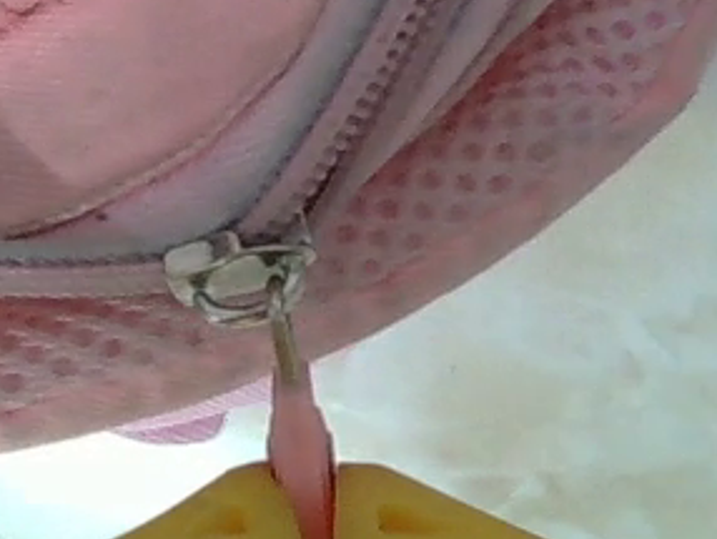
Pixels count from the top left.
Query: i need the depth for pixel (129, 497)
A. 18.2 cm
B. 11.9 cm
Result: A
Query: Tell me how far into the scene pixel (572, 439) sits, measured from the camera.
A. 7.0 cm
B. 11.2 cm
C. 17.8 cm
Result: C
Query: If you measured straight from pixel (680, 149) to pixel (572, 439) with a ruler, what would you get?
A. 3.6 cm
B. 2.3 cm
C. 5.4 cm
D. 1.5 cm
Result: C
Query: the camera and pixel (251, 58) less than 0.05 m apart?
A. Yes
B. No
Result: B
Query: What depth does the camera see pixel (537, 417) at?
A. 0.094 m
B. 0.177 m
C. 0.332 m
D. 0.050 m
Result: B
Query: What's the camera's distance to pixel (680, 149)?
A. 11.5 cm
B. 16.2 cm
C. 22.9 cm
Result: B
